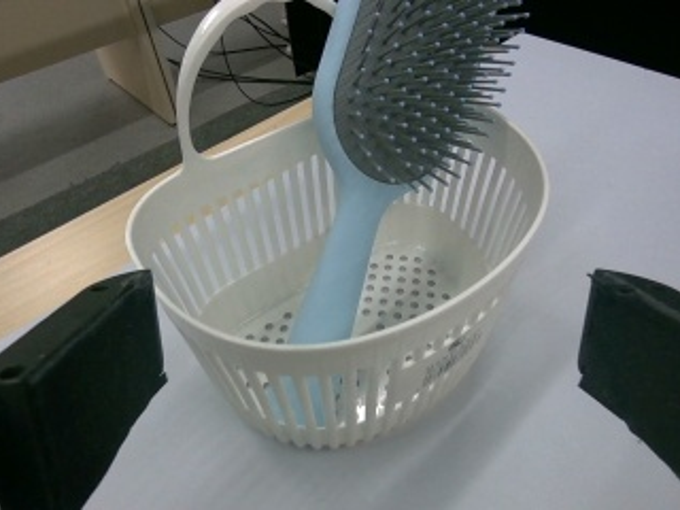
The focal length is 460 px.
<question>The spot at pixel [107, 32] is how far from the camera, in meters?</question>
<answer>Roughly 1.405 m.</answer>
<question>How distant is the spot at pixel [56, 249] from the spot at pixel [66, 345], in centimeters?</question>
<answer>Roughly 31.9 cm.</answer>
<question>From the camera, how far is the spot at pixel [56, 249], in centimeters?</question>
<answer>Roughly 33.5 cm.</answer>
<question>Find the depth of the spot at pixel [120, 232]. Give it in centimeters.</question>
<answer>Roughly 34.6 cm.</answer>
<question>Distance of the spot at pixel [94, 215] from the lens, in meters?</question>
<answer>Roughly 0.358 m.</answer>
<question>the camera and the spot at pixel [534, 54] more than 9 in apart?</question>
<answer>Yes.</answer>
